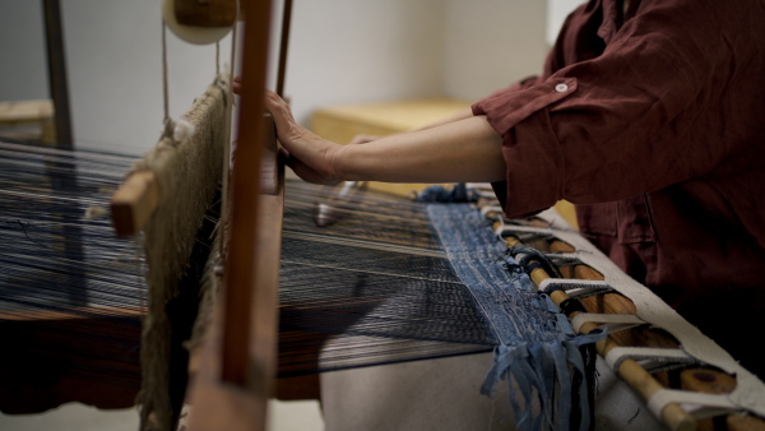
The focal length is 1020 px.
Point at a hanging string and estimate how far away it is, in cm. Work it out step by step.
Position in the image: (226, 144)
Edges: (221, 267), (233, 24)
Span in pixels = √((233 − 221)² + (267 − 24)²) = 243 px
Actual span ≈ 33.0 cm
Depth = focal length × actual span / span in pixels = 1020 × 33.0 / 243 = 138.5 cm
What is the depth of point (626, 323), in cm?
150.7
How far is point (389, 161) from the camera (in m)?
1.59
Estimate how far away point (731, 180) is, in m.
1.63
